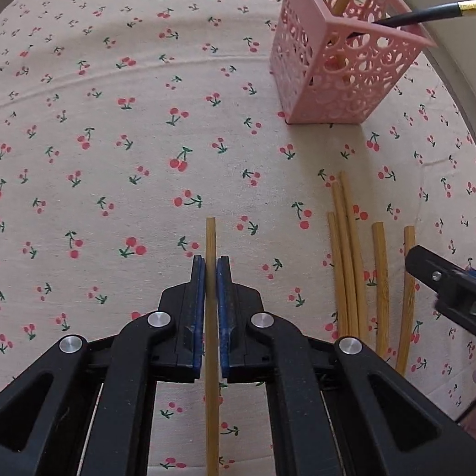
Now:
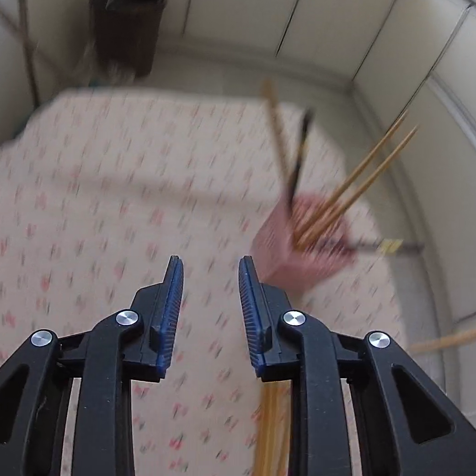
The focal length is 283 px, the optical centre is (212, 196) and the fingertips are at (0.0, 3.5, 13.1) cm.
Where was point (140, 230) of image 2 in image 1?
[107, 84]
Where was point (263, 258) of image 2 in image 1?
[291, 72]
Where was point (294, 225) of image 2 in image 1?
out of view
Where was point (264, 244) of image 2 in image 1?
[288, 52]
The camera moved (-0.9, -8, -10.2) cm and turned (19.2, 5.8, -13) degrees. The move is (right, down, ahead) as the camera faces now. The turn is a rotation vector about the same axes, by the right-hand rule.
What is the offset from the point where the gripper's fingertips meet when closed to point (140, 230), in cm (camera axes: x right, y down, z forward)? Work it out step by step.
In image 1: (107, 84)
Lens distortion: too large to triangulate
Depth ~ 32.3 cm
Right of the camera ~ -8.5 cm
Down from the camera ~ 4.0 cm
From the fingertips = (right, down, depth) - fingertips = (-8.5, 4.0, 32.3) - (0.0, 3.5, 13.1) = (-8.5, 0.5, 19.2) cm
Is that point where the fingertips would close? no
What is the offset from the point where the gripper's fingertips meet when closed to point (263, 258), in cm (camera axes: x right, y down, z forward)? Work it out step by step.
In image 1: (291, 72)
Lens distortion: too large to triangulate
Depth ~ 29.1 cm
Right of the camera ~ 5.4 cm
Down from the camera ~ 6.6 cm
From the fingertips = (right, down, depth) - fingertips = (5.4, 6.6, 29.1) - (0.0, 3.5, 13.1) = (5.4, 3.1, 16.0) cm
Is that point where the fingertips would close? no
